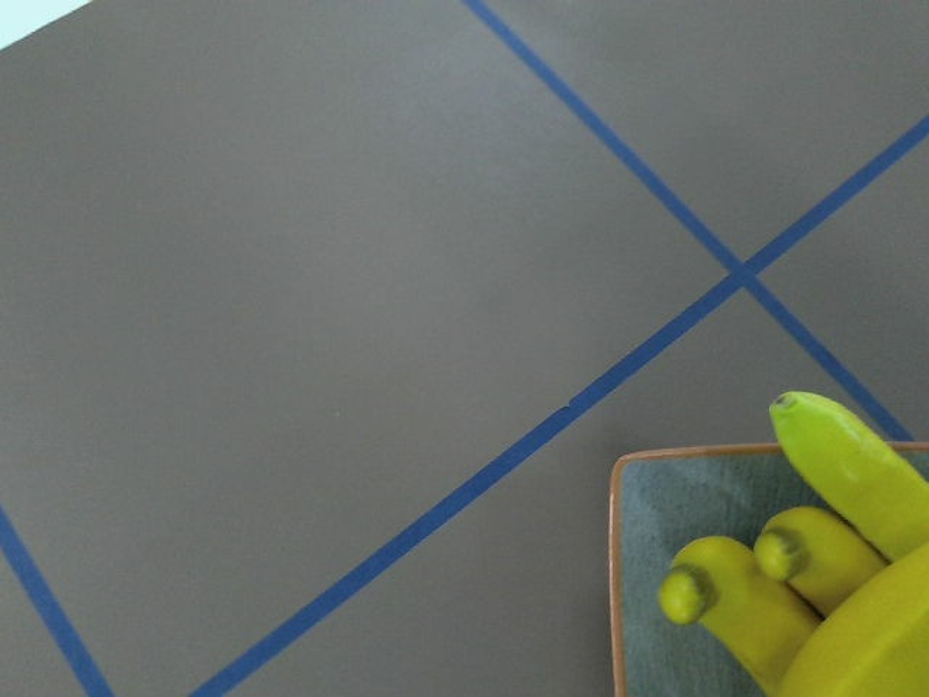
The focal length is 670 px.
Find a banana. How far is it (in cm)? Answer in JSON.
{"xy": [807, 551], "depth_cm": 24.2}
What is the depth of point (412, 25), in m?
0.436
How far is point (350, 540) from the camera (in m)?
0.342
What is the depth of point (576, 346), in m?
0.376
